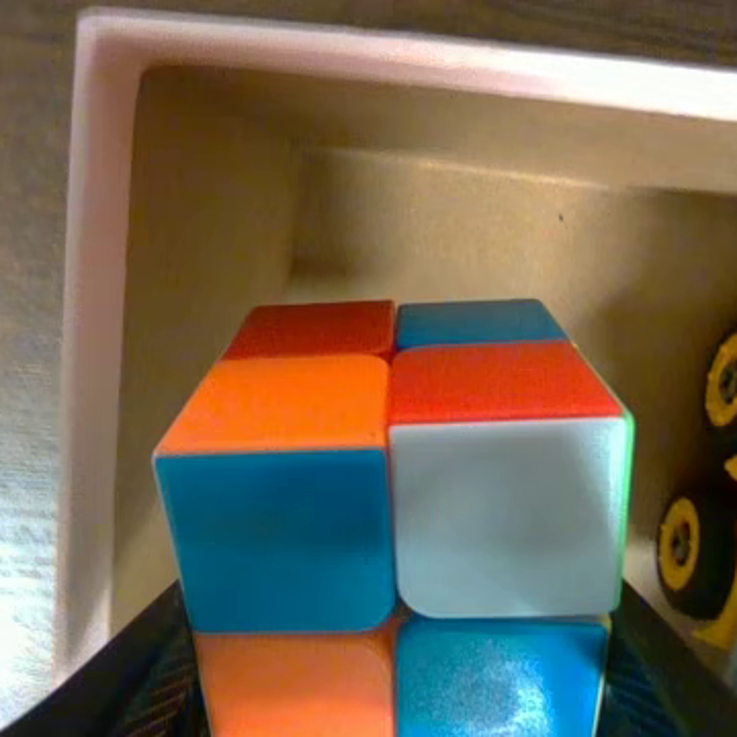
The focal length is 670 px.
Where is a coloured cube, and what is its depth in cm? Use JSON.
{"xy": [494, 676], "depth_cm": 7.6}
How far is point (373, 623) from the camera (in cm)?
7.4
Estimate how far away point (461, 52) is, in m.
0.077
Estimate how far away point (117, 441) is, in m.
0.100
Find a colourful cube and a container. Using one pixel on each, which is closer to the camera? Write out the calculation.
Colourful cube: pixel (271, 459), depth ≈ 6.8 cm
Container: pixel (312, 162), depth ≈ 17.7 cm
Compare the depths: 6.8 < 17.7
Closer to the camera: colourful cube
